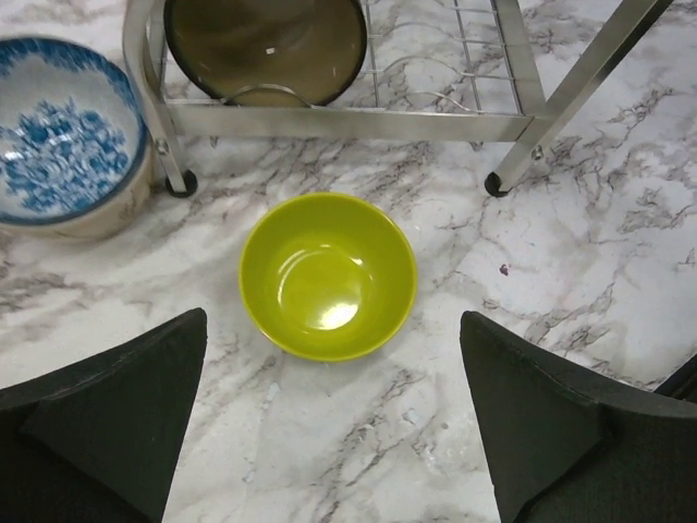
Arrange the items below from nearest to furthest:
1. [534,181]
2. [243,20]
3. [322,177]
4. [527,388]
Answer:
[527,388] → [243,20] → [322,177] → [534,181]

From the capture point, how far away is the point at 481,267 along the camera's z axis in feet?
1.133

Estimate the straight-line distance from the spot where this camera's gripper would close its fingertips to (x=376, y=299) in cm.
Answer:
16.1

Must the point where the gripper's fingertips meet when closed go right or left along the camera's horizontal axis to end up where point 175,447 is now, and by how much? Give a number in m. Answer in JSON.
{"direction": "left", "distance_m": 0.044}

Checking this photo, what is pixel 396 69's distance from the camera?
0.405 m

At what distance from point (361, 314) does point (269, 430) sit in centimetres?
10.0

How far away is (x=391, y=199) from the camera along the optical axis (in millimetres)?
355

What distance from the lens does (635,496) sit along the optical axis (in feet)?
0.200

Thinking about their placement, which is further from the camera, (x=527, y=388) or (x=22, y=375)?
(x=22, y=375)

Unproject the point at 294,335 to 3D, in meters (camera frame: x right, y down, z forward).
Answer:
(-0.039, 0.047, 0.293)

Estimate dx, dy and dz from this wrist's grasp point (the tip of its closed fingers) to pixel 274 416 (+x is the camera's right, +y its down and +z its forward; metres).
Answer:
(-0.045, 0.082, 0.136)

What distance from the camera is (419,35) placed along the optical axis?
0.424m

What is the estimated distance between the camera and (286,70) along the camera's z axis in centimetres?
31.2

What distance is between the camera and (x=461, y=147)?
1.257 feet

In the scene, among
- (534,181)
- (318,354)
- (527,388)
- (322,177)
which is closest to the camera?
(527,388)

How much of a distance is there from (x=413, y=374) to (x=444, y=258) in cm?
9.6

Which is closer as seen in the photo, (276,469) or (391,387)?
(276,469)

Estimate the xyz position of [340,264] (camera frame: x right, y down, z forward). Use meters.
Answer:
(-0.009, -0.002, 0.319)

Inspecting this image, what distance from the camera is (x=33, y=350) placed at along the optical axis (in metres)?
0.278

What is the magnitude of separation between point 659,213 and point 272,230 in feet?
1.160

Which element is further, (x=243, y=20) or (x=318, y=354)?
(x=243, y=20)

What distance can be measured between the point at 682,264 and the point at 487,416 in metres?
0.362

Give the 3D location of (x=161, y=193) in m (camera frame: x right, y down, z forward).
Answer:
(-0.147, -0.057, 0.328)

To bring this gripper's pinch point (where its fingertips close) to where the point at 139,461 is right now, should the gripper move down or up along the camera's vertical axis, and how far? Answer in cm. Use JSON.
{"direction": "down", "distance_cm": 2.8}

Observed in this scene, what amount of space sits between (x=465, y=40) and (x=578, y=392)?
17.24 inches

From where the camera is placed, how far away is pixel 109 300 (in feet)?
0.969

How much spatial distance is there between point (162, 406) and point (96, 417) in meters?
0.030
